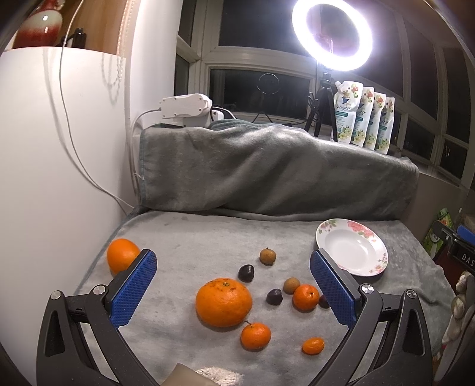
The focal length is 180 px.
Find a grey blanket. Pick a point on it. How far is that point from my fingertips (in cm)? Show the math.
Where the fingertips would meet: at (233, 245), depth ≈ 13.1 cm
Grey blanket: at (245, 169), depth ≈ 37.5 cm
Forward = object depth - fingertip depth = 37.5 - 13.1 = 24.4 cm
Right of the fingertips ≈ 2.3 cm
Down from the fingertips ≈ -9.2 cm
Straight-line distance = sqrt(forward^2 + right^2 + down^2) = sqrt(24.4^2 + 2.3^2 + (-9.2)^2) = 26.2 cm
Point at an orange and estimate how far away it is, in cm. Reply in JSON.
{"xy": [223, 302], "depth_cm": 18.9}
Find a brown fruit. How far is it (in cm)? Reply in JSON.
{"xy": [292, 283], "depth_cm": 25.0}
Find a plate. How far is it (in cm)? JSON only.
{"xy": [350, 243], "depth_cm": 34.5}
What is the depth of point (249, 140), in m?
0.358
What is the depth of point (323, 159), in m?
0.361
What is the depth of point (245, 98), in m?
1.034
